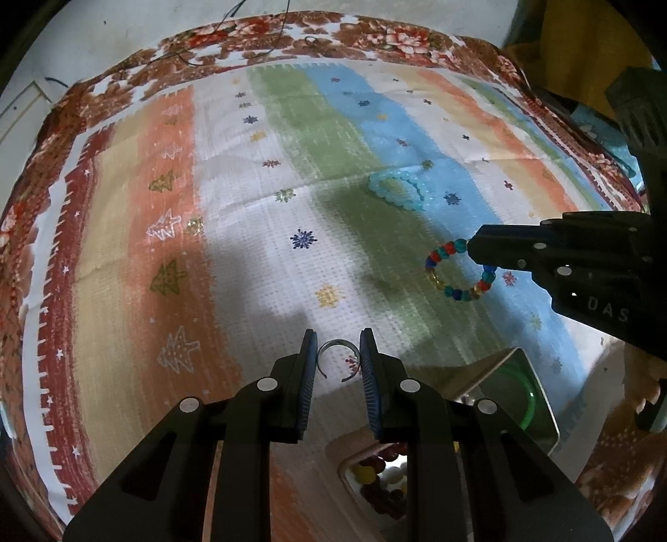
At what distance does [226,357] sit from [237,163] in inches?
8.70

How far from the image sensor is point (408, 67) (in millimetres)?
526

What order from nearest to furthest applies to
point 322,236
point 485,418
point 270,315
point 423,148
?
point 485,418
point 270,315
point 322,236
point 423,148

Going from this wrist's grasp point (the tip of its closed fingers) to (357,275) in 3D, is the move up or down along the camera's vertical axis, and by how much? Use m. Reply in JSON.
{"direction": "up", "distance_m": 0.035}

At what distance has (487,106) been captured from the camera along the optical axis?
19.28 inches

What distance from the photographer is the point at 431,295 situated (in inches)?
8.96

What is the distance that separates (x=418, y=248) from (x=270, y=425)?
22.1 cm

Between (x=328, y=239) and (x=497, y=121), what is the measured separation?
1.883ft

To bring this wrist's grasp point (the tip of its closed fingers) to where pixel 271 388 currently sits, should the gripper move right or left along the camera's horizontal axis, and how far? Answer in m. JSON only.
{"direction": "left", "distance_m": 0.021}

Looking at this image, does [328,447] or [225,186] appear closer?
[328,447]

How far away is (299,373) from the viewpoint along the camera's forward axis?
88 mm

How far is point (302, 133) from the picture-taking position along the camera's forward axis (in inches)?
12.13

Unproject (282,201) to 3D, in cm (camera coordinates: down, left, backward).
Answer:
(-7.6, 5.7, -25.1)

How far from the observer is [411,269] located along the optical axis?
0.237 meters

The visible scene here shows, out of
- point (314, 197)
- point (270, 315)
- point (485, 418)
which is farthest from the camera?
point (314, 197)

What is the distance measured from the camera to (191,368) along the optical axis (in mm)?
166

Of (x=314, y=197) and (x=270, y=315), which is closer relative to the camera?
(x=270, y=315)

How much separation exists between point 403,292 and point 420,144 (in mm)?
246

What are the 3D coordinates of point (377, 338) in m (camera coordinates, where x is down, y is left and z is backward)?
(0.051, -0.032, -0.202)

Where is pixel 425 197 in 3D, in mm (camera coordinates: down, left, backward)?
(-93, -103, -282)

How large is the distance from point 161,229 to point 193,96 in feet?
1.101

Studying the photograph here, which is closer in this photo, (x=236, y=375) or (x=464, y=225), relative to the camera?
(x=236, y=375)

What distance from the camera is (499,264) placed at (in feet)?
0.418

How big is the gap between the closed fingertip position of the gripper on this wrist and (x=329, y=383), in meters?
0.067

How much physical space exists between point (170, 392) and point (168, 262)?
0.118 m

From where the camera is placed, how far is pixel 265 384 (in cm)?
7.8

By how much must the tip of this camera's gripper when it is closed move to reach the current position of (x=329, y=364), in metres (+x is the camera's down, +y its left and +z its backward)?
(0.033, 0.006, -0.056)
